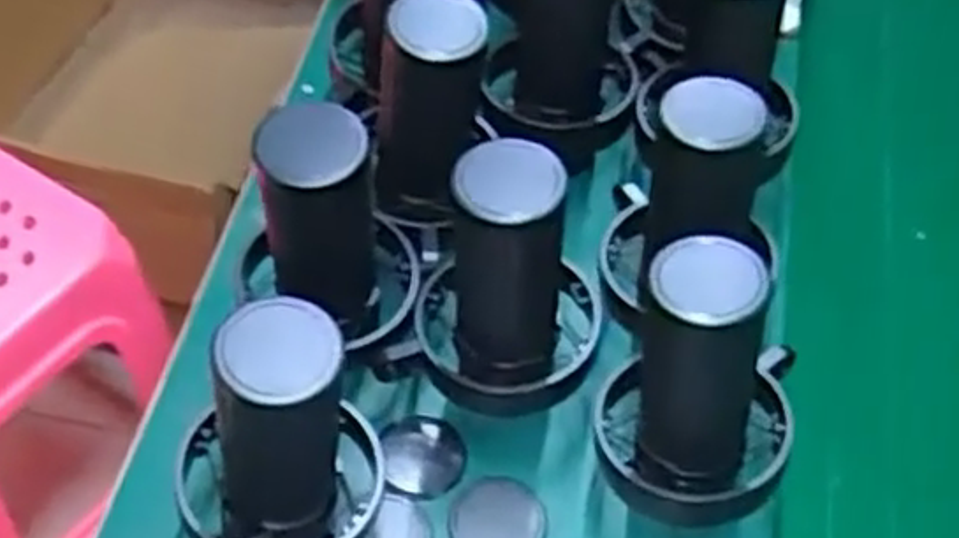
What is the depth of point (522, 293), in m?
0.56
